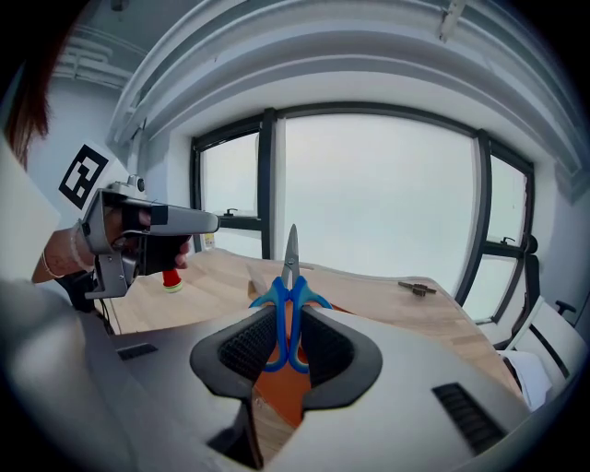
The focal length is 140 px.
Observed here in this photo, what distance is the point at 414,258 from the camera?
80.0 cm

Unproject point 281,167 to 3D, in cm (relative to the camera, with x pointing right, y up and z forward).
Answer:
(-8.4, 50.6, 94.6)

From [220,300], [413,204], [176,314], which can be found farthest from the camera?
[413,204]

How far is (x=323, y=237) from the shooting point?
98.5 centimetres

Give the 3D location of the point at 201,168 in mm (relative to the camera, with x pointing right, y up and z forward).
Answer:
(-914, 687, 1162)

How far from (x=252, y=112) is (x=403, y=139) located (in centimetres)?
108.0

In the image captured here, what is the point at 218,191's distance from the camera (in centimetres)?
117.9

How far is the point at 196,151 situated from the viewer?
1.096m

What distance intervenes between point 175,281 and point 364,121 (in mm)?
1329

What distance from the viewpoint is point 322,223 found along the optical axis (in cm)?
96.6

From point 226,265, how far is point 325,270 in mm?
487

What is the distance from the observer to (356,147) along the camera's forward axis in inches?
30.65

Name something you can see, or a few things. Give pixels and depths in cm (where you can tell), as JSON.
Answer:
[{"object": "scissors", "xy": [291, 254], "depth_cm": 13.6}, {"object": "box", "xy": [276, 392]}]

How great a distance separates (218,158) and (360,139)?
1.184 metres

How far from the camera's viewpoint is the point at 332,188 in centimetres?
89.1

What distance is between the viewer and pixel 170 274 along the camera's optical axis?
1.269 ft

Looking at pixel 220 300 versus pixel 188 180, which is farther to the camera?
pixel 188 180

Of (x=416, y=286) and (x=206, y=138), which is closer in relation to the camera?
(x=416, y=286)
